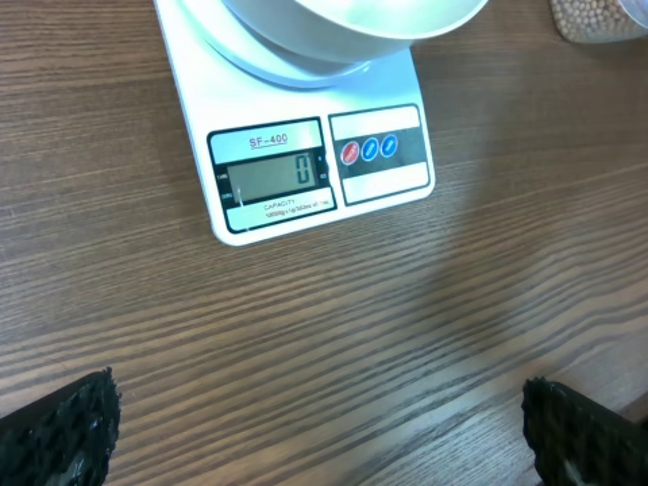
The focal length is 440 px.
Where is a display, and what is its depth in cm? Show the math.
Position in the image: (266, 177)
Edge pixels: (231, 185), (313, 169)
Apparent size = √((313 − 231)² + (185 − 169)²) = 84 px
Physical size ≈ 4.9 cm
Depth = focal length × physical size / apparent size = 440 × 4.9 / 84 = 25.7 cm
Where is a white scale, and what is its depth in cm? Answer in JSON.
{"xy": [308, 126], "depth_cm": 25.2}
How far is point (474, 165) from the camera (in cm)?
33.0
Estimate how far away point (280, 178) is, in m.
0.246
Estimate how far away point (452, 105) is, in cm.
32.5
